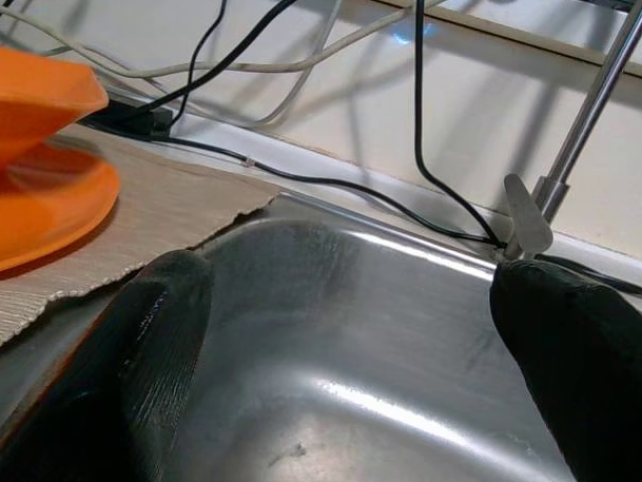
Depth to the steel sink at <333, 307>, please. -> 15.9 in
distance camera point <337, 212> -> 15.9 in
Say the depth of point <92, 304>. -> 6.1 in
